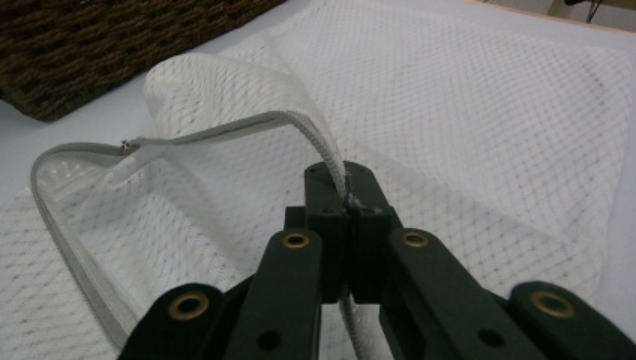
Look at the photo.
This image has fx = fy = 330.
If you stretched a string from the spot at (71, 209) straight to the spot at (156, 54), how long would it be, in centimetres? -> 14.9 centimetres
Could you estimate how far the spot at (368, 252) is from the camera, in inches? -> 3.2 inches
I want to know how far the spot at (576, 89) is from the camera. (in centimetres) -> 22.3 centimetres
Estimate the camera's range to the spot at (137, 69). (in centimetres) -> 26.2 centimetres
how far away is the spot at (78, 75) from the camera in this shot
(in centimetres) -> 23.3 centimetres
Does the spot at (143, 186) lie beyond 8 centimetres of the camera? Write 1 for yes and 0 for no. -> 1
